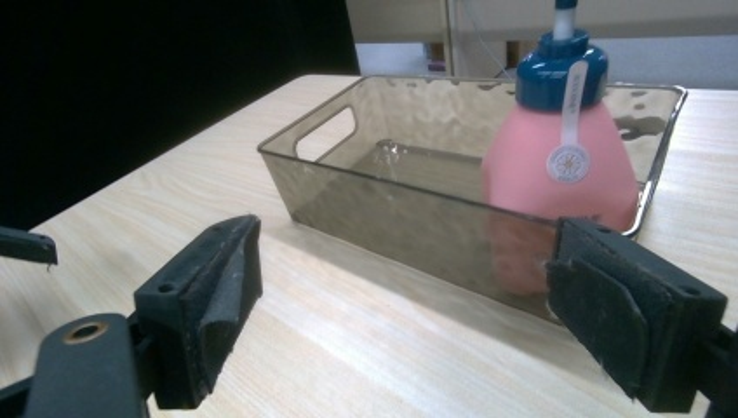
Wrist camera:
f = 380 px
how far is the surface at 531,58 from the surface at 636,347 in real life 14.1 cm
Say the depth of the surface at 296,168. 27.9 cm
Estimate depth: the surface at 533,359. 20.0 cm
Is the surface at 531,58 less than 30 cm away from where the picture was taken? Yes
Which is closest to the camera between the surface at 204,251 and the surface at 570,370? The surface at 204,251
Could you estimate how far the surface at 636,347 is from the camera? 6.8 cm
